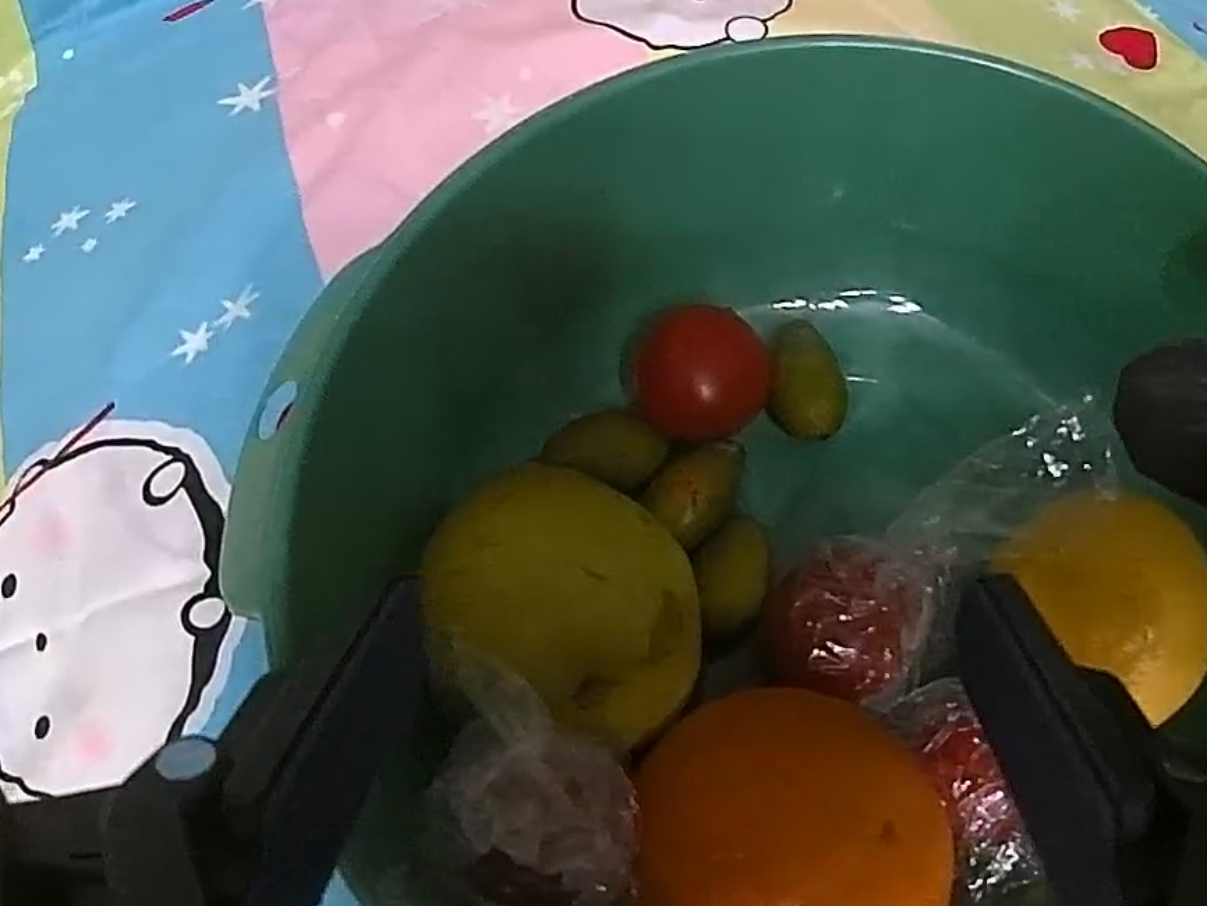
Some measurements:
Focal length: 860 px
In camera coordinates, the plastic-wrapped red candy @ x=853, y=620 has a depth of 6.1 in.
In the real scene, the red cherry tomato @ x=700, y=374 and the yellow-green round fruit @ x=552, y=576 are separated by 2.7 in, point to point.
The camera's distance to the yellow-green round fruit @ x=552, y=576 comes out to 5.5 in.
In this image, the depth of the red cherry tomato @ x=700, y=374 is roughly 7.7 in.
